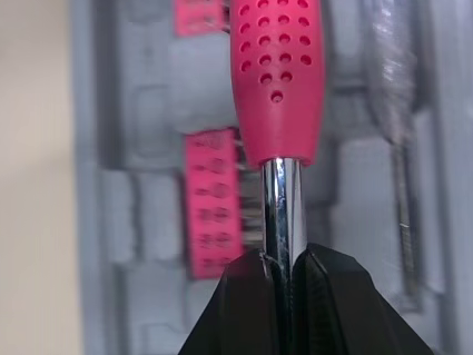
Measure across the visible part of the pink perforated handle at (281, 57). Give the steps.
Real size ≈ 2.1 cm
Edges: (232, 59), (322, 56)
Apparent size = √((322 − 232)² + (59 − 56)²) = 90 px
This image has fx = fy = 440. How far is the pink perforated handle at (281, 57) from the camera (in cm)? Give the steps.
Distance = focal length × real size / apparent size = 440 × 2.1 / 90 = 10.3 cm
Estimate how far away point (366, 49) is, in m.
0.136
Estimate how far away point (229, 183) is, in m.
0.136
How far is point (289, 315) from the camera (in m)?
0.089
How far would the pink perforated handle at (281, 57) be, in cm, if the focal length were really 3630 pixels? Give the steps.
Distance = focal length × real size / apparent size = 3630 × 2.1 / 90 = 84.7 cm
